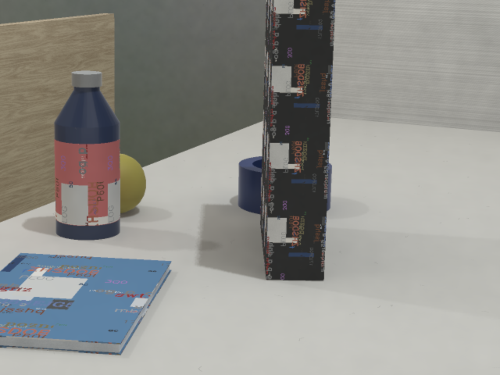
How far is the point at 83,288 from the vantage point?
90.2 cm

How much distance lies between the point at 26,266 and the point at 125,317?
16.4 centimetres

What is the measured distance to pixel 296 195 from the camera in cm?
95.0

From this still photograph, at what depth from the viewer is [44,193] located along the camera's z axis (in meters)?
1.861

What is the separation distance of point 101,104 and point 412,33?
0.850 meters

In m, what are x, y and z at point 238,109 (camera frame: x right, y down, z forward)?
(-0.040, -0.272, 3.772)

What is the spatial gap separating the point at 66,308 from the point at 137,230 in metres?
0.272

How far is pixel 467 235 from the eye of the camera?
113.3 centimetres

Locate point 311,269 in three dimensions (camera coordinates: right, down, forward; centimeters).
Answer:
(5.5, 7.3, 96.5)

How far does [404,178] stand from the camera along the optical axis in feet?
4.596

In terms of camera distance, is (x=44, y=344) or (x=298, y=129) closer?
(x=44, y=344)

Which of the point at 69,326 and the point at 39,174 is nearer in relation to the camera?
the point at 69,326

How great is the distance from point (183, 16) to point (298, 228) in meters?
2.862

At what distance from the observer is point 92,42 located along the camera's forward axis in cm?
195.6

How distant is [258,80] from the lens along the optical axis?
147.11 inches

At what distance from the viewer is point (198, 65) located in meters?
3.763

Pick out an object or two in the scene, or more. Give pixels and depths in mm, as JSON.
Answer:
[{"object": "book", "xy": [76, 301], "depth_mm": 869}]

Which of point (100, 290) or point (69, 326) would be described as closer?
point (69, 326)
